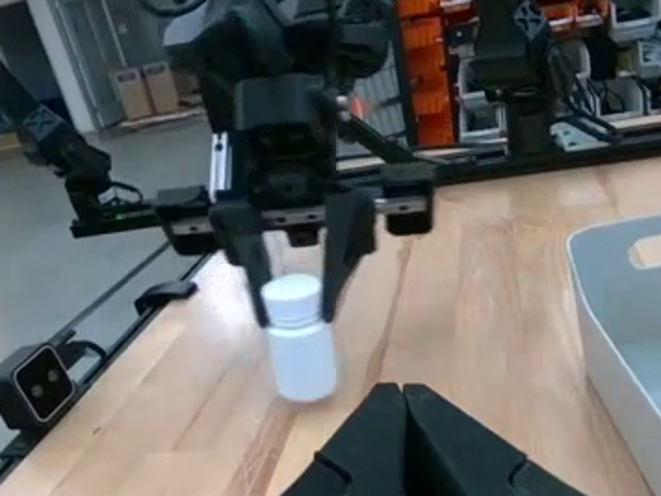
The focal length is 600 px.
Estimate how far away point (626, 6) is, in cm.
195.0
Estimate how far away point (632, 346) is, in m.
0.359
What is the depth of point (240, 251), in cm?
37.5
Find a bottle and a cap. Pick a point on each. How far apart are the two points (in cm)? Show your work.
Bottle: at (301, 331), depth ≈ 35.3 cm
Cap: at (292, 290), depth ≈ 35.0 cm
Gap across the image ≈ 2.4 cm
Depth gap = 35.3 − 35.0 = 0.3 cm
Distance = √(gap across the image² + depth gap²) = √(2.4² + 0.3²) = 2.4 cm
